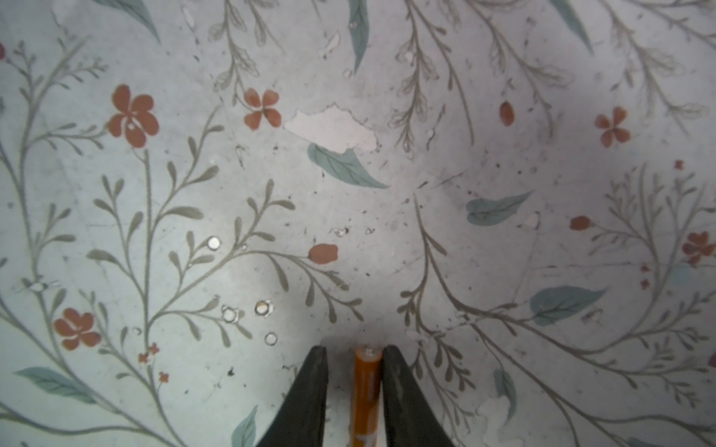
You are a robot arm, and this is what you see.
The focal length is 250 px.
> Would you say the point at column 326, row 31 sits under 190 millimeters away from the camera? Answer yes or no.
Yes
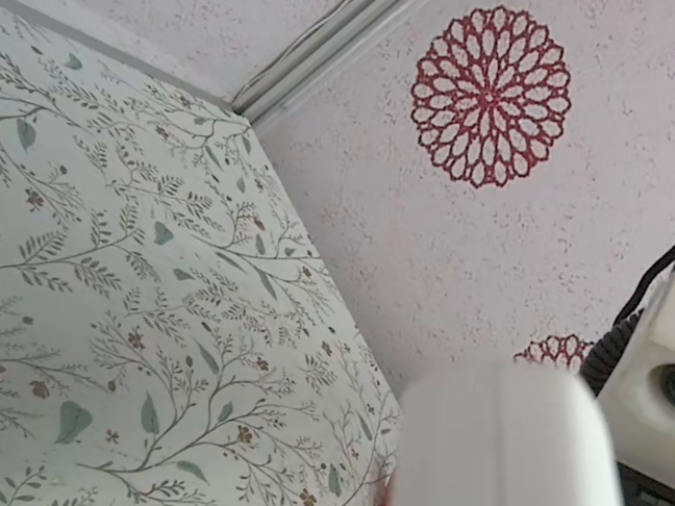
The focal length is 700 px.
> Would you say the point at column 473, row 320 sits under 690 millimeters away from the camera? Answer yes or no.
No
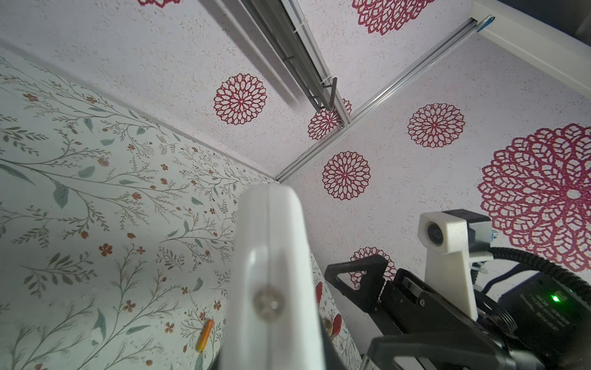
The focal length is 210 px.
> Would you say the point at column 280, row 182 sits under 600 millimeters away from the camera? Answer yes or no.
No
